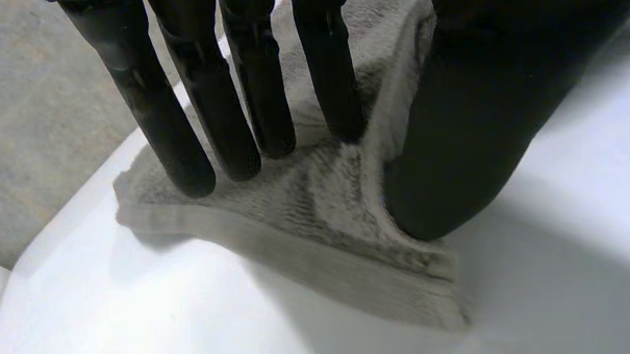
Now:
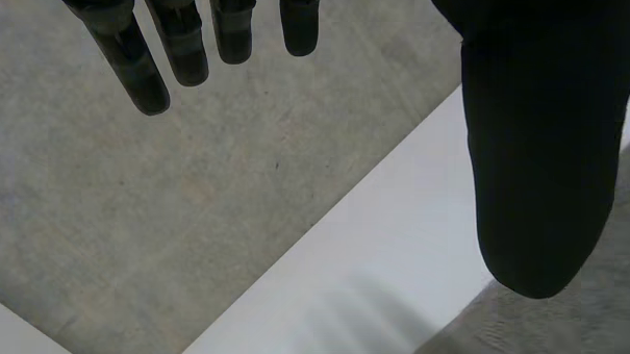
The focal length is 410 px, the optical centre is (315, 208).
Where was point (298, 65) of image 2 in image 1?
out of view
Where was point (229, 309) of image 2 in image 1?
[93, 175]
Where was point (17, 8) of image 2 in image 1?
out of view
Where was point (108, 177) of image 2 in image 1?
out of view
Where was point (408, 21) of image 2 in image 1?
out of view
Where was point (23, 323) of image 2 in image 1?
out of view
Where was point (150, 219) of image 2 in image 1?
out of view
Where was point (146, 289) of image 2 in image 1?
out of view
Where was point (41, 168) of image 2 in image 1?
out of view
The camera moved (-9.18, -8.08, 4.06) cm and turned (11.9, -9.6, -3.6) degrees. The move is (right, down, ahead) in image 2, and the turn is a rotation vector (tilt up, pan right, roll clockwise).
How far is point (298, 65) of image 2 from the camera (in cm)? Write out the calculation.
In image 1: out of view, so can't triangulate
Estimated depth ≈ 54.7 cm
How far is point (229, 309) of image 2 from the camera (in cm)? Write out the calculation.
In image 1: (93, 175)
Lens distortion: small
With the camera's turn undone = (93, 175) rotated by (-11.9, 9.6, 3.6) degrees = (175, 249)
Disparity in y = 249 - 309 = -60 px
Pixels from centre = 249 - 208 = 41 px
Depth = (focal length * move down - pixels from centre * move ahead) / disparity = (410 * (-8.08) - 41 * 4.06) / (-60) = (-3312.8 - 166.46) / (-60) = -3479.26 / (-60) = 58.0 cm
